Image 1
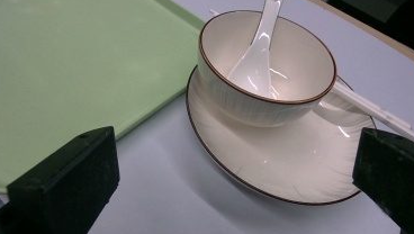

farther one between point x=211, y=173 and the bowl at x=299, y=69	The bowl at x=299, y=69
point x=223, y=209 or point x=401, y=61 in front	Point x=223, y=209
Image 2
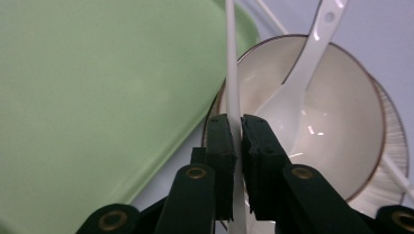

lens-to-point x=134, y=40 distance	8.4 inches
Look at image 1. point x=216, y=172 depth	7.7 inches
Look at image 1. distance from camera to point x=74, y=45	10.2 inches
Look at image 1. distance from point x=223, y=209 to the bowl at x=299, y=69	5.9 inches
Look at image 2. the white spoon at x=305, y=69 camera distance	6.5 inches
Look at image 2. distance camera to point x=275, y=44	6.3 inches
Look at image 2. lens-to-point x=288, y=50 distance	6.5 inches
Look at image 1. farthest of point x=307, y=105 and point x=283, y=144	Point x=283, y=144
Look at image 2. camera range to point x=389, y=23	9.9 inches
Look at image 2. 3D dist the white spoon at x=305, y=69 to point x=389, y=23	6.6 inches
